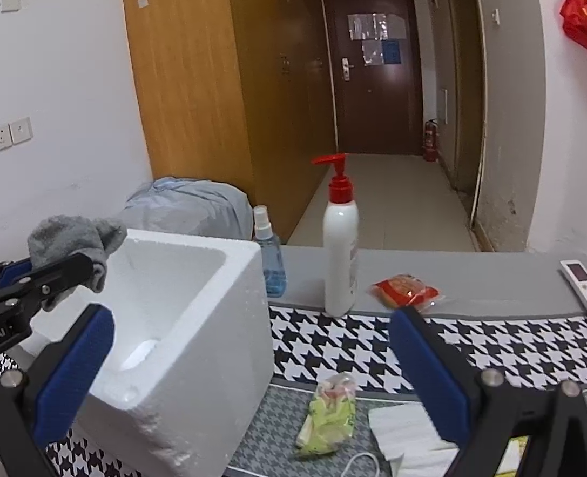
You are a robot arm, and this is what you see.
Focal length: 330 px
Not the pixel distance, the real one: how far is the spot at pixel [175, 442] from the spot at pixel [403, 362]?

0.15 metres

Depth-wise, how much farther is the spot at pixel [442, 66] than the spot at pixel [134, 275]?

2.43 metres

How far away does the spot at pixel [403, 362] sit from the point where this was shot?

0.10 metres

